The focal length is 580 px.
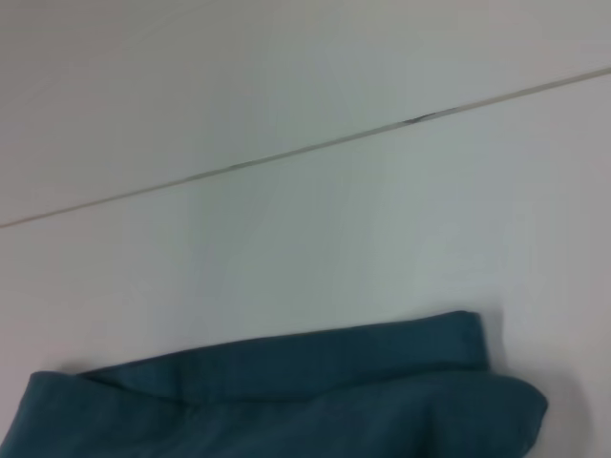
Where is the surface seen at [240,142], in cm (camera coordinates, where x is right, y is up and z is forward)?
(-4.4, 5.4, 35.3)

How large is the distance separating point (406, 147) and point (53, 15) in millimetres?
411

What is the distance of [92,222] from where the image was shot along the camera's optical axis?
0.379 meters

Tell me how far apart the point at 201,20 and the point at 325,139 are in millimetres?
175

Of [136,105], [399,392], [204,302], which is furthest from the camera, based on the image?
[136,105]

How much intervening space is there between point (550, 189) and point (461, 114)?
2.47 inches

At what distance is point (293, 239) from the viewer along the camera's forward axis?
0.300 metres

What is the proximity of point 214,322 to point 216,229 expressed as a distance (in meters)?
0.056

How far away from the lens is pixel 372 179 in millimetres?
296

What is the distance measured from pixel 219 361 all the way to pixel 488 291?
13.2 centimetres

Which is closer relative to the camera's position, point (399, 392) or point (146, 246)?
point (399, 392)

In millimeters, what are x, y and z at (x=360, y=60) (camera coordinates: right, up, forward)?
(28, 100, 340)

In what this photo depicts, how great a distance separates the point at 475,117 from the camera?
0.937 feet

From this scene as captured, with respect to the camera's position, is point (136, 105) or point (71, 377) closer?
point (71, 377)

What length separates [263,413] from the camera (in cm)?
25.9

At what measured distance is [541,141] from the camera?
0.865 ft

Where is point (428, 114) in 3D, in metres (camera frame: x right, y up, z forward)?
(0.060, 0.061, 0.300)

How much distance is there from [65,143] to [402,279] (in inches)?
11.68

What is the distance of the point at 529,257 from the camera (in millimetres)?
242

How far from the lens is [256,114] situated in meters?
0.358

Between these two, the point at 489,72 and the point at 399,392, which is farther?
the point at 489,72

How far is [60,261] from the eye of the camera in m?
0.374

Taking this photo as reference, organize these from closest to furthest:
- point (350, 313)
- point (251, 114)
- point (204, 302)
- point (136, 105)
point (350, 313), point (204, 302), point (251, 114), point (136, 105)
